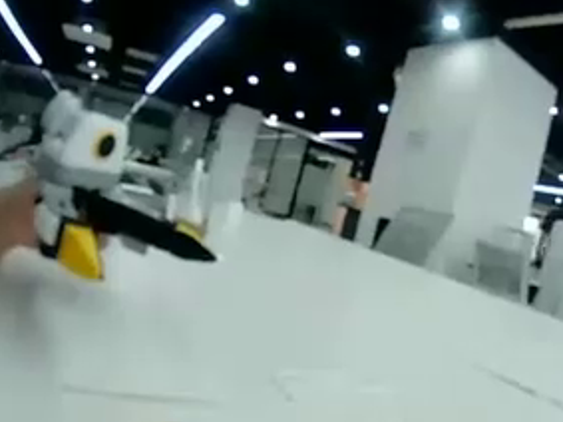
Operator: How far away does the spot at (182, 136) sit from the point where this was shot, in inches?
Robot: About 231.9 inches
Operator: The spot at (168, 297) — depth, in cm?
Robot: About 44.7 centimeters
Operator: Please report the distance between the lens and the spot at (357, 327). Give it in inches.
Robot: About 19.2 inches
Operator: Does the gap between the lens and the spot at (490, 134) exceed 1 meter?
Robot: Yep
